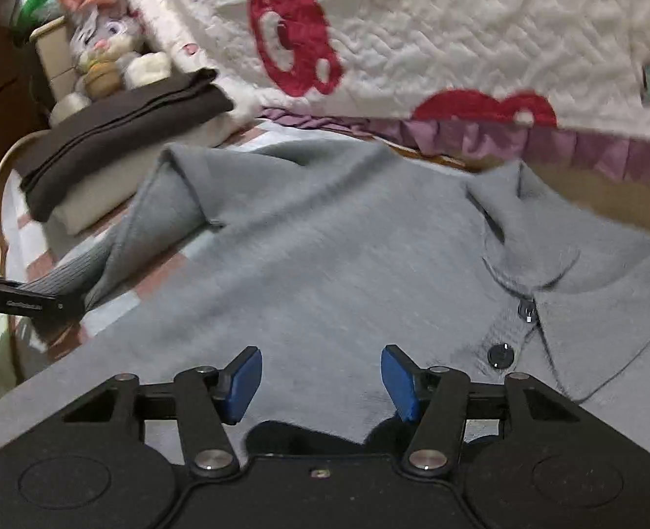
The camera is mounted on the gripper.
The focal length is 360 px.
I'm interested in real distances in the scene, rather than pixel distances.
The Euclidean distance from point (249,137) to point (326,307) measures 39.6 cm.
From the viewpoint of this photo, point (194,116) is 48.6 cm away.
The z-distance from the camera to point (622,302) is 22.6 cm.
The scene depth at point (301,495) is 4.8 cm.
